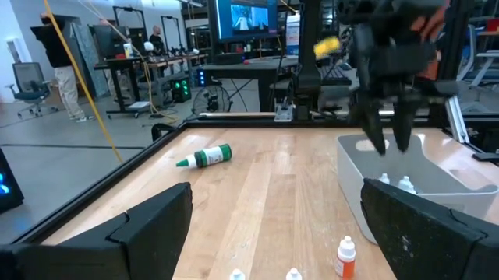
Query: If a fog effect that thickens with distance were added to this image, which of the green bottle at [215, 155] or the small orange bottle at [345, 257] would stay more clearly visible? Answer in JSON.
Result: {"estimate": "the small orange bottle"}
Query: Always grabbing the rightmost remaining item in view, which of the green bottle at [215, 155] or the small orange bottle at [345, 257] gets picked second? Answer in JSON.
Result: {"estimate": "the green bottle"}
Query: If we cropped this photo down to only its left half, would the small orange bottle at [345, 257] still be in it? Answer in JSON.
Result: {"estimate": "no"}
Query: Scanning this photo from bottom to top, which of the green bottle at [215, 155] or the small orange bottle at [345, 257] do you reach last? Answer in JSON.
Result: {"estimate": "the green bottle"}
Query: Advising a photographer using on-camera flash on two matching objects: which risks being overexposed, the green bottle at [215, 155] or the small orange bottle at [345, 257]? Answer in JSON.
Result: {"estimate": "the small orange bottle"}
